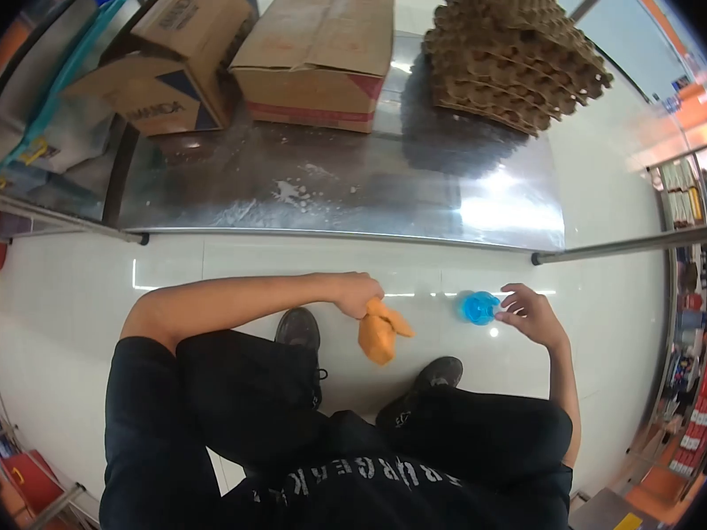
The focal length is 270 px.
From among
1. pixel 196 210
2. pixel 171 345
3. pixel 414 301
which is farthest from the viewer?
pixel 414 301

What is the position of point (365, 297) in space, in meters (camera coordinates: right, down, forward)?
(0.018, 0.047, 0.396)

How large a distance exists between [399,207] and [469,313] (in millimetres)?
1001

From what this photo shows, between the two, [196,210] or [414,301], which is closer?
[196,210]

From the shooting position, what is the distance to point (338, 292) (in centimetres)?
35.7

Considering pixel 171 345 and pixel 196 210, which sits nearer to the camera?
pixel 171 345

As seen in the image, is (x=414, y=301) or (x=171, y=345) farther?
(x=414, y=301)

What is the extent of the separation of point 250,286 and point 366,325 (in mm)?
226

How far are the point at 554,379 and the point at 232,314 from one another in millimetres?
469

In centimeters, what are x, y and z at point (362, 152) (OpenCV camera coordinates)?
(1.9, -23.1, 52.5)

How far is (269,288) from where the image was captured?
29.3 centimetres

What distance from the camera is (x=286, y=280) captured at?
0.313 m

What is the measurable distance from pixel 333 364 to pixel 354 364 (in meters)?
0.058

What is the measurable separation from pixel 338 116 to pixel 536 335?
1.674ft

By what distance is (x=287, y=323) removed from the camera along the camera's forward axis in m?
0.569

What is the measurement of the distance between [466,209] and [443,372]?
0.905 meters

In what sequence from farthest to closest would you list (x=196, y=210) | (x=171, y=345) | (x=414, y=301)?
(x=414, y=301) → (x=196, y=210) → (x=171, y=345)

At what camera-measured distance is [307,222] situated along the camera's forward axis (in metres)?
0.499

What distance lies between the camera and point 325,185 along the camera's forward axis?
511mm

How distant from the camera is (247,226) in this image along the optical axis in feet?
1.599

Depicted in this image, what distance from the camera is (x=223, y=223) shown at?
487mm

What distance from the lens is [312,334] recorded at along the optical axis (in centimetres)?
57.3

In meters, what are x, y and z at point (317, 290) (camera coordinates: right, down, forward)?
(-0.045, 0.032, 0.337)
